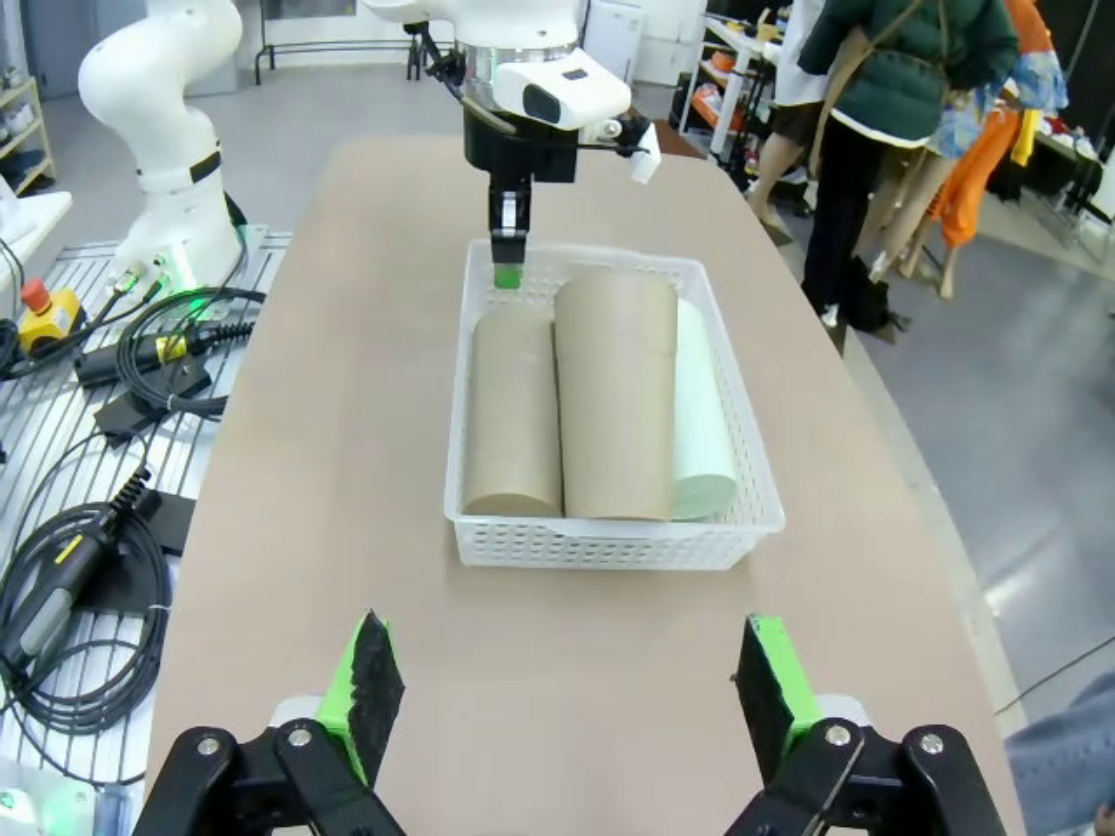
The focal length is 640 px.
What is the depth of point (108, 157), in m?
2.47
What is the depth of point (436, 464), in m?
0.47
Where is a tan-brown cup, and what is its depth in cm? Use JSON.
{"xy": [513, 444], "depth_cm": 39.3}
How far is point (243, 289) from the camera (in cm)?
75.6
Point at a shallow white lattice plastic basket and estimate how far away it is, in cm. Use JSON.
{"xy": [490, 540], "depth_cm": 38.6}
